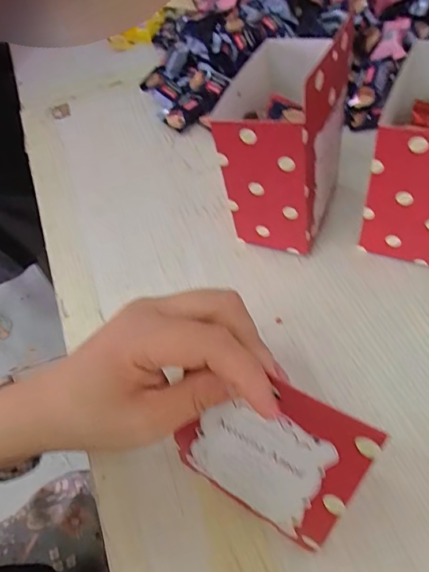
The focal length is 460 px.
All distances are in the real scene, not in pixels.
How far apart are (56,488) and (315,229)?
388 millimetres

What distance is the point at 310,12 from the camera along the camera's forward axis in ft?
1.54

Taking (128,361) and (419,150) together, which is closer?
(128,361)

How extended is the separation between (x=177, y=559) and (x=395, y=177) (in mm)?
270

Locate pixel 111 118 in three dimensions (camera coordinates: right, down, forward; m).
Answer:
(-0.113, -0.184, 0.502)

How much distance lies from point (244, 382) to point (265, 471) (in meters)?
0.07

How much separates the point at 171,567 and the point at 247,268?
22.1cm

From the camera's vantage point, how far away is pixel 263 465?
230mm

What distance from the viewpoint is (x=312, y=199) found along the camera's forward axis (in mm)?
332

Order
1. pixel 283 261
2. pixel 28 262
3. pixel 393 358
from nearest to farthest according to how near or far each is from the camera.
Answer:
pixel 393 358 < pixel 283 261 < pixel 28 262

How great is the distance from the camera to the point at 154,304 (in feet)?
0.70

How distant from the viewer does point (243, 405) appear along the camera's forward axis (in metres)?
0.22

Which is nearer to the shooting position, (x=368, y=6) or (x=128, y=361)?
(x=128, y=361)

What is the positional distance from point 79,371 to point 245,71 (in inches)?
9.02

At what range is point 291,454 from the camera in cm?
21.6

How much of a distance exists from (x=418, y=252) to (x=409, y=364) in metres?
0.09

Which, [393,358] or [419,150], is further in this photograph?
[393,358]

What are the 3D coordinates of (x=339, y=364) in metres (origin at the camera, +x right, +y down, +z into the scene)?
(0.088, 0.055, 0.321)

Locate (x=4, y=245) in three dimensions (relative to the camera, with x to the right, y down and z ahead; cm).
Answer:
(-39.6, -7.7, 86.3)

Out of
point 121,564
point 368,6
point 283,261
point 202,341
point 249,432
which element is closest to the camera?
point 202,341

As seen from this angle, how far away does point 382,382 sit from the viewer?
12.31 inches

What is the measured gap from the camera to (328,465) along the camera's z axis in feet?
0.68

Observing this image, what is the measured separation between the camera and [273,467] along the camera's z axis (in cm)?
22.7
